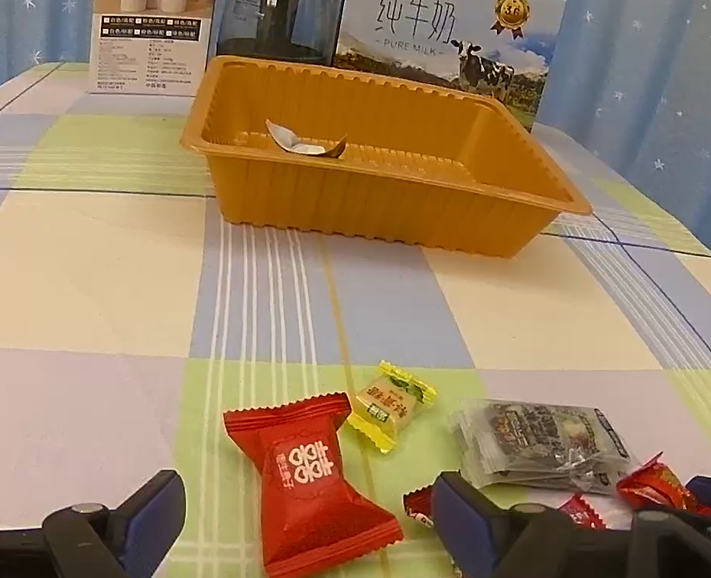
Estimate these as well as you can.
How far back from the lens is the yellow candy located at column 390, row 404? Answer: It's about 24.6 centimetres away.
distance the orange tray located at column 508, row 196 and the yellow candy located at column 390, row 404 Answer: Just about 17.6 centimetres.
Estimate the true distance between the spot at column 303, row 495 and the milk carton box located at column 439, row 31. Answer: Around 59.3 centimetres.
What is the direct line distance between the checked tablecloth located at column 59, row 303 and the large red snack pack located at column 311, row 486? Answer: My estimate is 17.7 centimetres.
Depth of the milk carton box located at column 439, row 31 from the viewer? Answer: Roughly 62.6 centimetres from the viewpoint.
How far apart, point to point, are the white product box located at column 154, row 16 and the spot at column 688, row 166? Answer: I get 88.4 centimetres.
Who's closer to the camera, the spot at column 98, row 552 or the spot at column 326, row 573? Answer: Closer: the spot at column 98, row 552
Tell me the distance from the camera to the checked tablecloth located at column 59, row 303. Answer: 27.3 centimetres, roughly.
